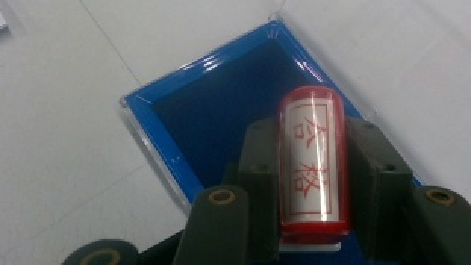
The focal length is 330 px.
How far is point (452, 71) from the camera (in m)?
0.186
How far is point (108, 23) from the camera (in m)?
0.173
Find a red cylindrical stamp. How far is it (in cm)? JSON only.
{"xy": [314, 168], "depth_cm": 9.1}
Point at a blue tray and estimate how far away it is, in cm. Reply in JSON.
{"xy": [193, 109], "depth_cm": 14.3}
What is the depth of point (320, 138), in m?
0.093
